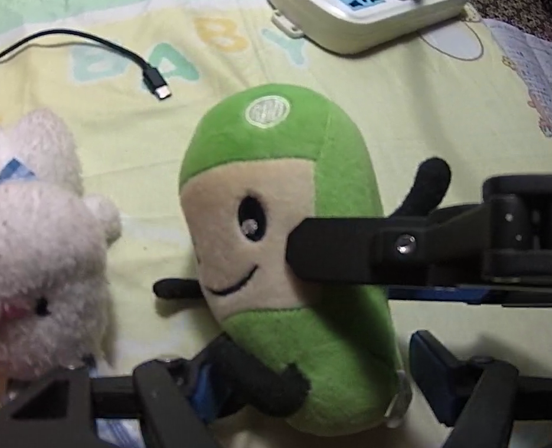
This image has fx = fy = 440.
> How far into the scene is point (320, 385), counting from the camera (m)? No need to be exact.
0.13 m
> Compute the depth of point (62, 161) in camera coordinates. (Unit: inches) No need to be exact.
7 in
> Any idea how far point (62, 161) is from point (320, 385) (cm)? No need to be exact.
14 cm
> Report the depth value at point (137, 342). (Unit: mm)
184 mm
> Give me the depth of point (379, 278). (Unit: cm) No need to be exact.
10 cm
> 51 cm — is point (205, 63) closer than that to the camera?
yes
